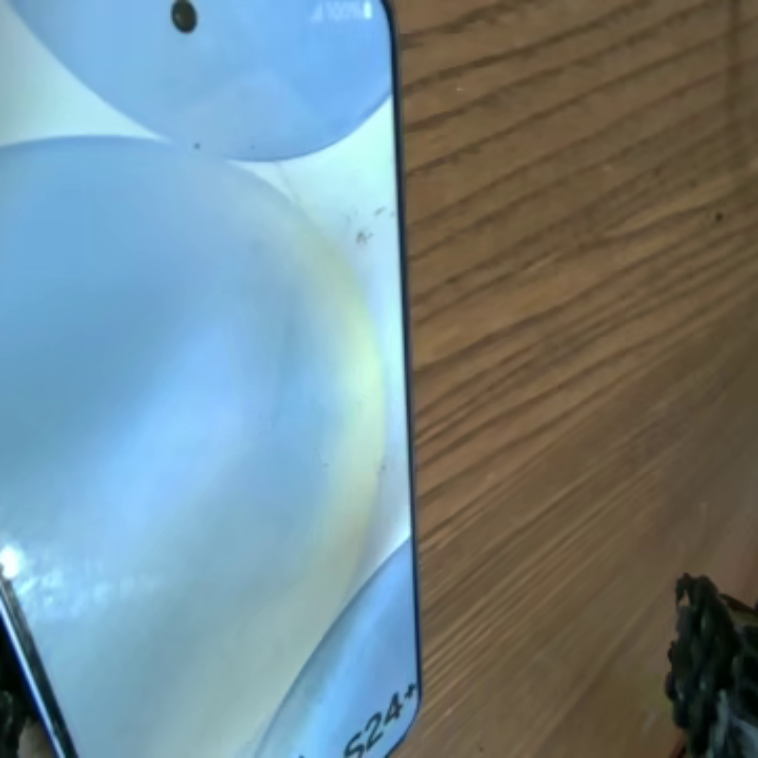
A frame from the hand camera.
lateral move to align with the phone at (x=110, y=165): Left by 2.7 cm.
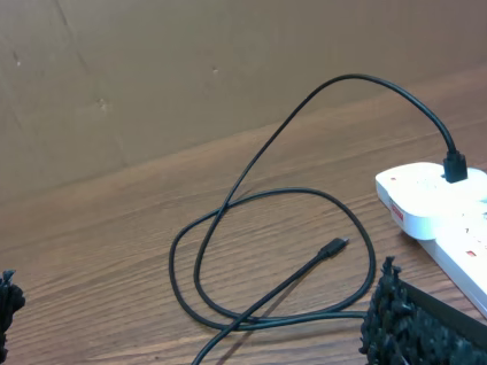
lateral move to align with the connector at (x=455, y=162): Right by 19.5 cm.
